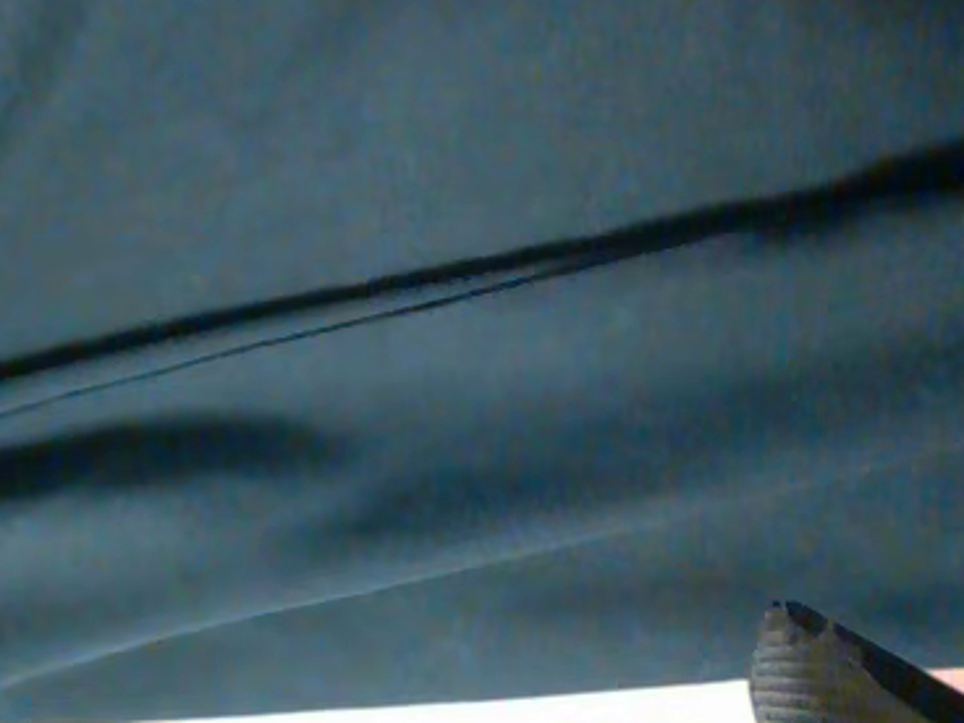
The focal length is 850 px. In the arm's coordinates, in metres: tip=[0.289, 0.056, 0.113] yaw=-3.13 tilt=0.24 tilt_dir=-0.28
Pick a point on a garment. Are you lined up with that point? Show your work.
Garment: pixel (333, 299)
Where the gripper would land: (479, 336)
Gap right in the image ≈ -0.038 m
Gap up in the image ≈ 0.006 m
Image right, in the arm's axes = (cos(yaw), sin(yaw)) = (cos(-3.13), sin(-3.13)) = (-1.000, -0.012)
Image up, in the arm's axes = (-sin(yaw), cos(yaw)) = (0.012, -1.000)
Move = gap right * image right + gap up * image up = -0.038 * (-1.000, -0.012) + 0.006 * (0.012, -1.000) = (0.038, -0.006) m
Goal = tip + move = (0.289, 0.056) + (0.038, -0.006) = (0.327, 0.050) m
Distance to move = sqrt(0.038^2 + (-0.006)^2) = 0.038 m
Lined up (within 0.02 m)? 0.038 >= 0.02, so no
